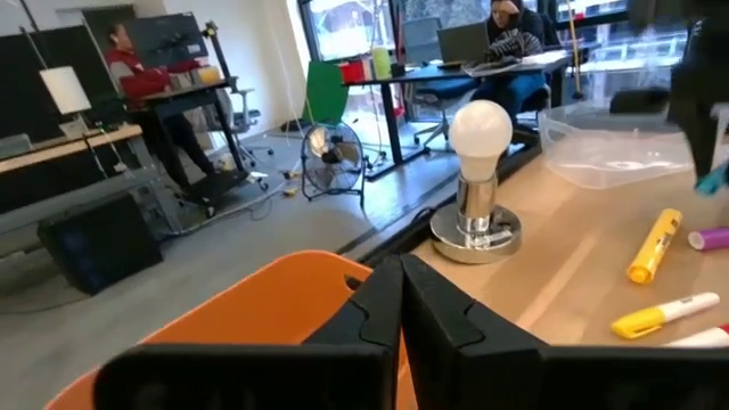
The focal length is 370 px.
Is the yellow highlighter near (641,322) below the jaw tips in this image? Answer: Yes.
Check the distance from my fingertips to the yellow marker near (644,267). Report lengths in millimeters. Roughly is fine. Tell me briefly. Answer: 311 mm, roughly.
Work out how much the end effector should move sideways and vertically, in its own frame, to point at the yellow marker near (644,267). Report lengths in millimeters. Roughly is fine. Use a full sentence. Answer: It's 229 mm right and 100 mm down in the gripper's frame.
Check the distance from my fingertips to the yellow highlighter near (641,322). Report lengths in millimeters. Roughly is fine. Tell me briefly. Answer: 257 mm, roughly.
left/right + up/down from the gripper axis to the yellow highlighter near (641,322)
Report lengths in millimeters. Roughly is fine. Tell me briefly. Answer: Move 191 mm right and 115 mm down.
